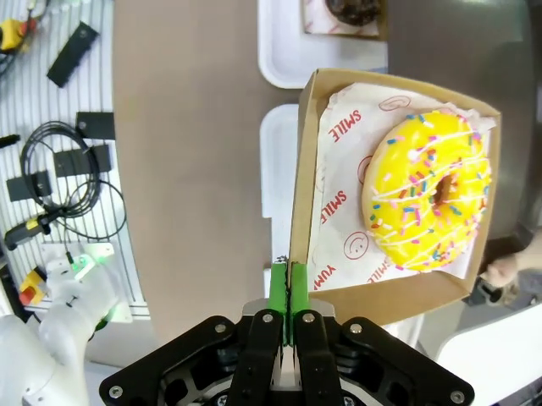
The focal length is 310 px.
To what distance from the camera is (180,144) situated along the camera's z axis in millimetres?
475

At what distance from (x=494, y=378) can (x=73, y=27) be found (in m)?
1.706

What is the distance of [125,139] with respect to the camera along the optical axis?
46.4cm

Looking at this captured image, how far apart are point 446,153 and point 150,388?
6.40 inches

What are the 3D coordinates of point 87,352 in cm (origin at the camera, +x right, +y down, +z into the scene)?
(-121.3, 93.8, 162.6)

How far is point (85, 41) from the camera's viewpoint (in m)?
0.505

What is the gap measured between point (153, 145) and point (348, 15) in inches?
14.71

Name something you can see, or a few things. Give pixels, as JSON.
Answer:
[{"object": "yellow iced ring donut", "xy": [432, 190]}, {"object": "open kraft cardboard box", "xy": [381, 299]}]

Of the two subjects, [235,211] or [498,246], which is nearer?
[498,246]

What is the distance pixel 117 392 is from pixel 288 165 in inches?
17.50

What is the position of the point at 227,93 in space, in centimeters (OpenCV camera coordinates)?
(-6.9, -18.2, 45.5)

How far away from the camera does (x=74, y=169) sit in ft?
1.935

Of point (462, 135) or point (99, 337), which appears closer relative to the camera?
point (462, 135)

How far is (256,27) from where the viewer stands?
42.3 centimetres

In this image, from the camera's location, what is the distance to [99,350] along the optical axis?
162.2cm

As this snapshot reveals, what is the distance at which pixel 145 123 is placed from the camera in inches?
18.04

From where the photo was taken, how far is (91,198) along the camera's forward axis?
2.036ft
